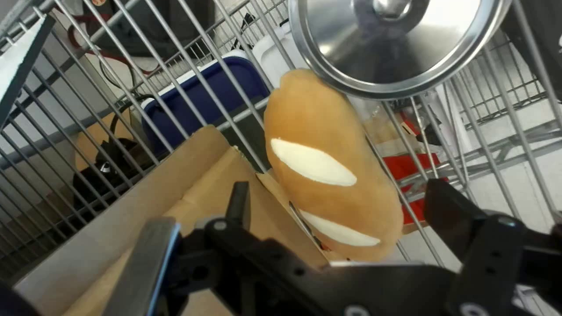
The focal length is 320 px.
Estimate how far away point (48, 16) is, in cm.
22.3
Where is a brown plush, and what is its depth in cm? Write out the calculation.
Location: (311, 117)
Edge pixels: (285, 191), (369, 147)
Size in pixels = √((369 - 285)² + (191 - 147)²) = 95 px
Real size ≈ 5.4 cm
Depth = focal length · real size / size in pixels = 320 · 5.4 / 95 = 18.2 cm
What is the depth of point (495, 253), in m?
0.091
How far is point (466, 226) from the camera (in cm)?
12.1
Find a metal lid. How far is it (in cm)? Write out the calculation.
Location: (383, 47)
Edge pixels: (299, 49), (479, 49)
Size in pixels = 479 - 299 = 180 px
Real size ≈ 8.7 cm
Depth = focal length · real size / size in pixels = 320 · 8.7 / 180 = 15.5 cm
